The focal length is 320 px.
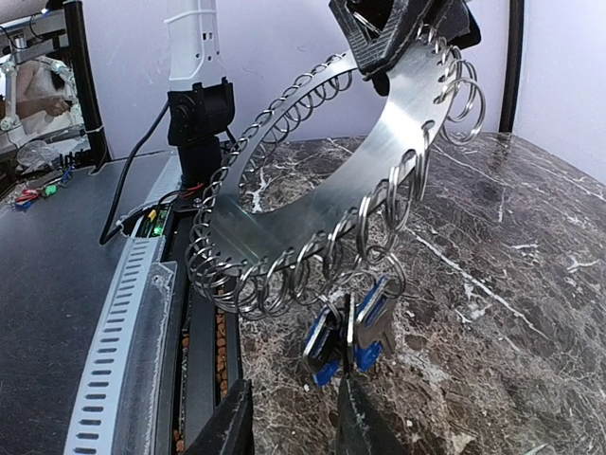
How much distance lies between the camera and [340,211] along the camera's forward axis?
0.090m

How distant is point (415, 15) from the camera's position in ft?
0.386

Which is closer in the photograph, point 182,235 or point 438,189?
point 182,235

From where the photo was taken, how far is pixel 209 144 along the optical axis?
432mm

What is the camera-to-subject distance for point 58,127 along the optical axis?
1.002 metres

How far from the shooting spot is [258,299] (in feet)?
0.332

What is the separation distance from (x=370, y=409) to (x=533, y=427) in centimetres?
17.6

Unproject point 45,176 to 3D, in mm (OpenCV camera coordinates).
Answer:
(-564, -117, 584)

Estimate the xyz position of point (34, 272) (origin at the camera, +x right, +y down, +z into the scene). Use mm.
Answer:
(-310, 53, 300)

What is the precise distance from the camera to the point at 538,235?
0.320m

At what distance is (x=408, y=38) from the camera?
117 millimetres

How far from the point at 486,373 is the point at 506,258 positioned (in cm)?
15.3

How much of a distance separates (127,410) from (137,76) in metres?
0.604

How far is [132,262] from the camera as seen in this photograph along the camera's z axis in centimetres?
31.6

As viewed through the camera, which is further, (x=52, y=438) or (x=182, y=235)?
(x=182, y=235)

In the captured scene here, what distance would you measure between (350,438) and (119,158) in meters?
0.716
